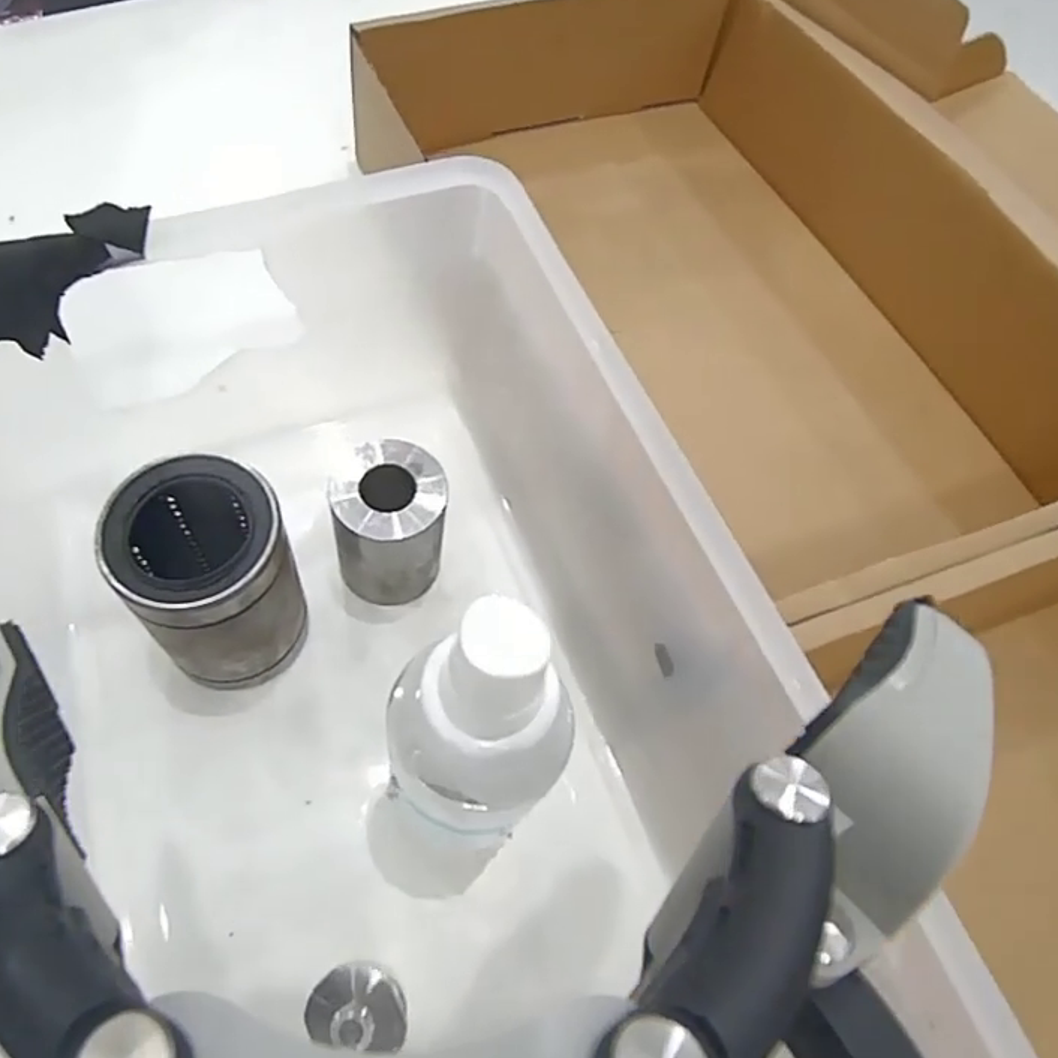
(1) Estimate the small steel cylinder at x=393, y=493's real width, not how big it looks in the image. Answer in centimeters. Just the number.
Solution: 3.3
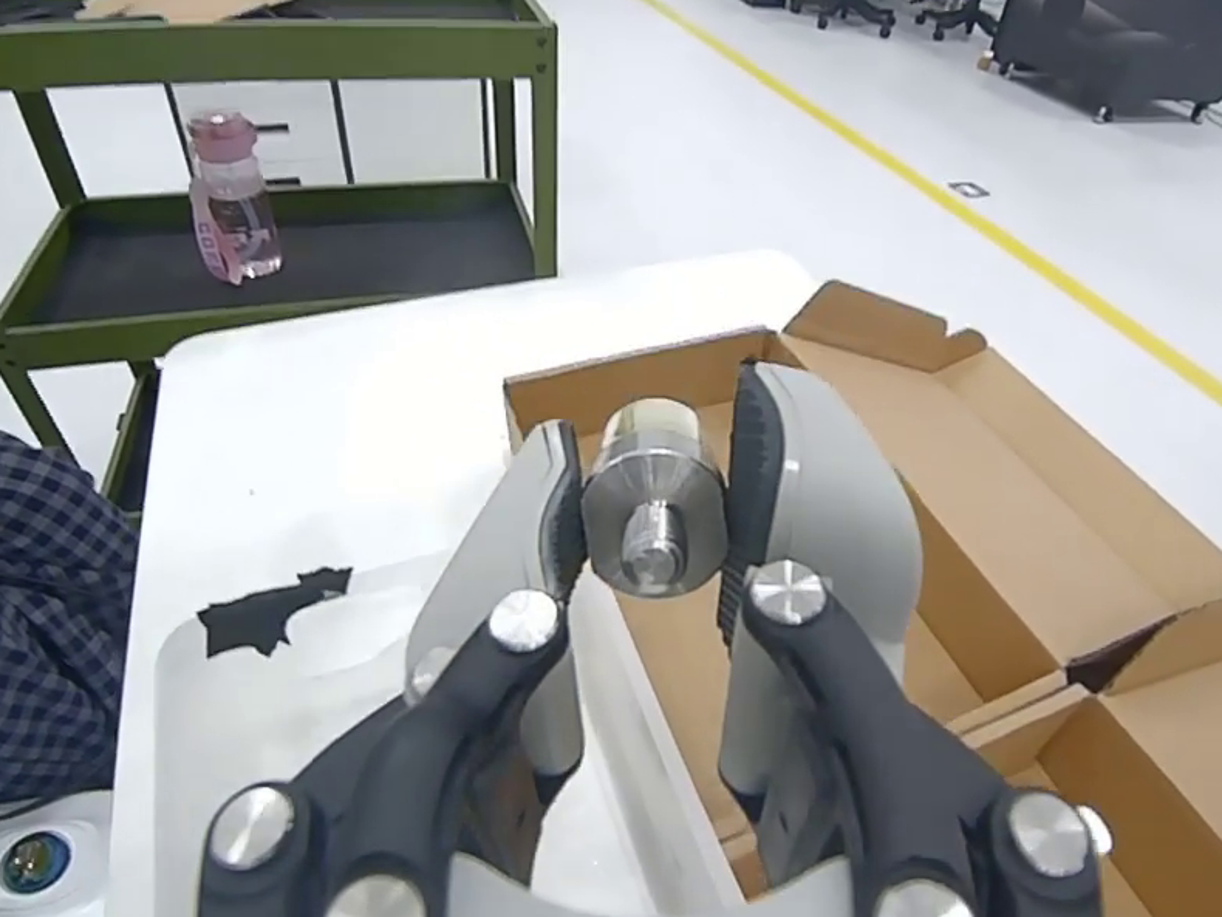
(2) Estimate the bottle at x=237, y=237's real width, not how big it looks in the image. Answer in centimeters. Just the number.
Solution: 9.1
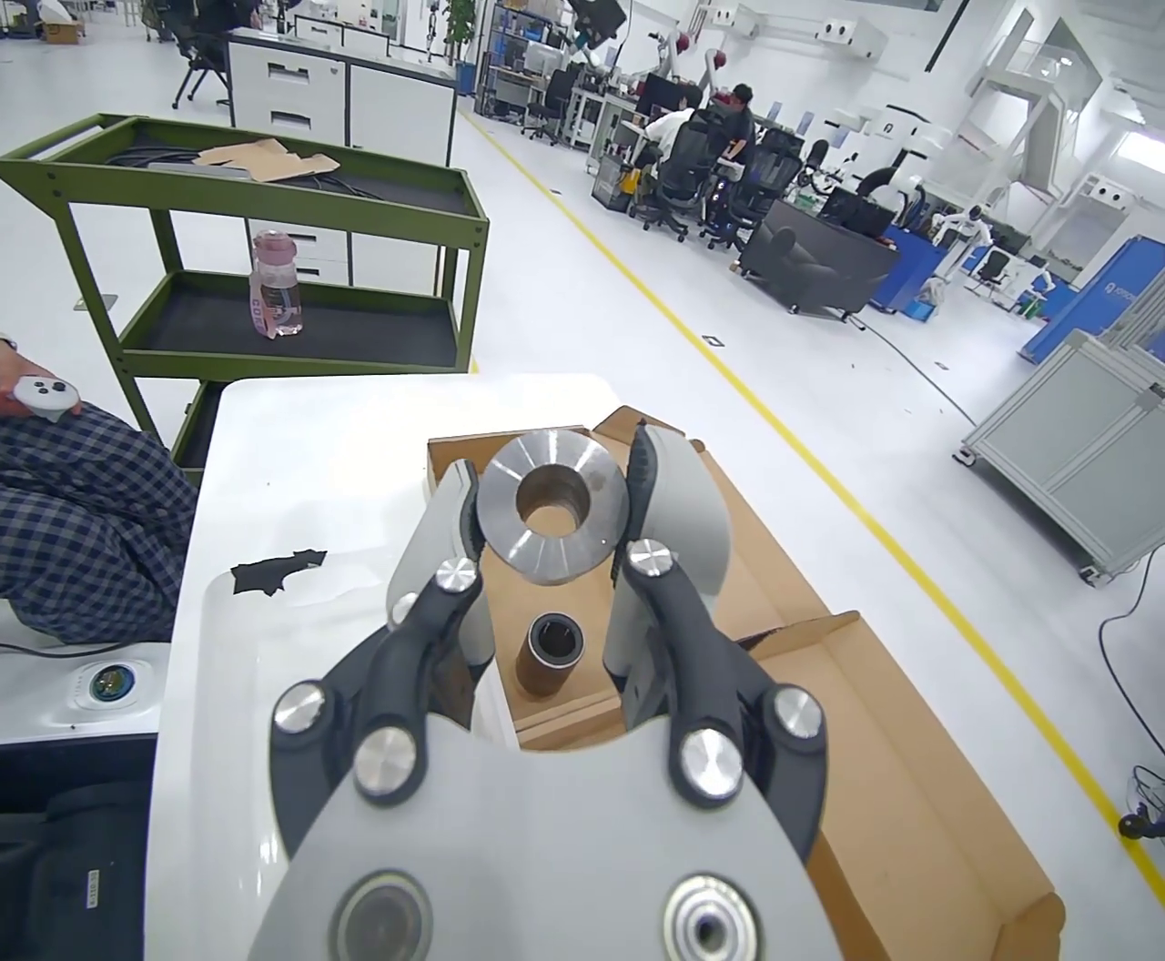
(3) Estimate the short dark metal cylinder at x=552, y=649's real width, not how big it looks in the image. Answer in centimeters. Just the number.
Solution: 4.7
